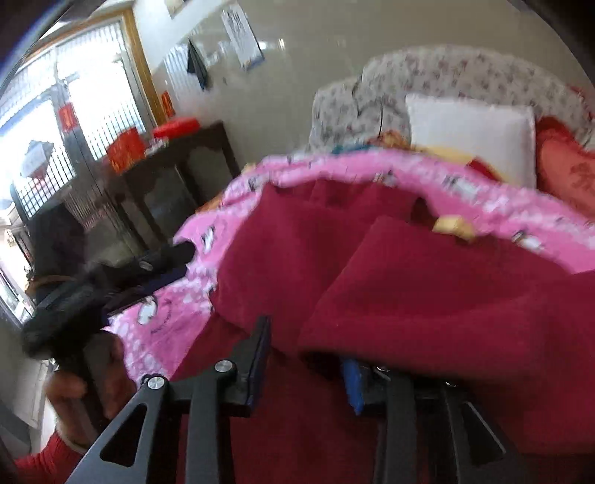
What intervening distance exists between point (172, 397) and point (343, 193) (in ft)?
0.72

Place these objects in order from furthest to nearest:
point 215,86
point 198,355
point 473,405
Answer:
point 215,86, point 198,355, point 473,405

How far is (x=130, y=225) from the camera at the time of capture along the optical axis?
1.67 meters

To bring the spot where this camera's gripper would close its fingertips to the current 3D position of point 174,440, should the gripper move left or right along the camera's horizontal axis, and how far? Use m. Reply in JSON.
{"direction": "left", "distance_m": 0.043}

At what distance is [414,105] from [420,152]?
0.20m

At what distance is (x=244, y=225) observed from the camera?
0.23m

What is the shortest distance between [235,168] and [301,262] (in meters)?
1.71

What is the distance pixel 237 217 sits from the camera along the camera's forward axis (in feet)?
0.93

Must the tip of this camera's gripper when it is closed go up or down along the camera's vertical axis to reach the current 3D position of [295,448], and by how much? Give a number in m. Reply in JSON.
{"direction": "down", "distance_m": 0.081}

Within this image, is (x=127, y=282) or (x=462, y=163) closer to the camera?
(x=127, y=282)

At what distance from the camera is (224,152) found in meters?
1.52

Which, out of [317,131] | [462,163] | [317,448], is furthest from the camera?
[317,131]

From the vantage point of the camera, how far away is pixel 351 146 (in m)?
0.56

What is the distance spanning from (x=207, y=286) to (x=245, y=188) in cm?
26.9

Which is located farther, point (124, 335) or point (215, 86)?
point (215, 86)

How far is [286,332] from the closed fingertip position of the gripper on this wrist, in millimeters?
31

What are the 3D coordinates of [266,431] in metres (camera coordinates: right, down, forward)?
(-0.022, 0.113, 0.125)

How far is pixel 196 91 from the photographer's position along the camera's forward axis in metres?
1.29

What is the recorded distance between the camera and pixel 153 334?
0.22 metres

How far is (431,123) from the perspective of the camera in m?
0.46

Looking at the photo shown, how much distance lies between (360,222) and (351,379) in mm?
138

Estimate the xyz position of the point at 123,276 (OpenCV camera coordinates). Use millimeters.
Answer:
(-102, 7, 105)

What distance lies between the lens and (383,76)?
0.53 meters

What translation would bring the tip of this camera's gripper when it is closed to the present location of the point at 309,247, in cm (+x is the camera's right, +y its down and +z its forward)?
(0.7, -5.0, 5.1)

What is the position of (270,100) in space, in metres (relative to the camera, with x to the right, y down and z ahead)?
(-0.164, -0.951, 1.086)

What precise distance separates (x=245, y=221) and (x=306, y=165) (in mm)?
270

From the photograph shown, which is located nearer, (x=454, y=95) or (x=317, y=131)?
(x=454, y=95)
